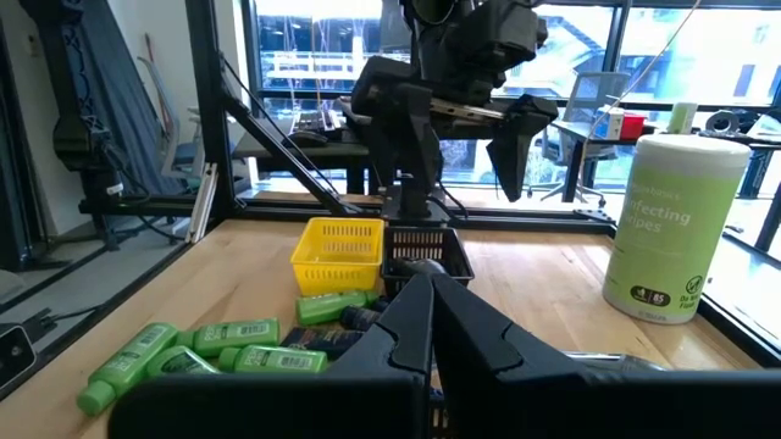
Seen from the camera, would moving leftward make the gripper's sideways miss of the cap at 95,396 worse? Answer: no
As the camera sees it, are both 'the gripper isn't left of the cap at 95,396' and 'the cap at 95,396 isn't right of the gripper' true? Answer: yes
Should a planner that only sees the right half of the picture be able to grasp the green PERT bottle at 120,373? Answer: no
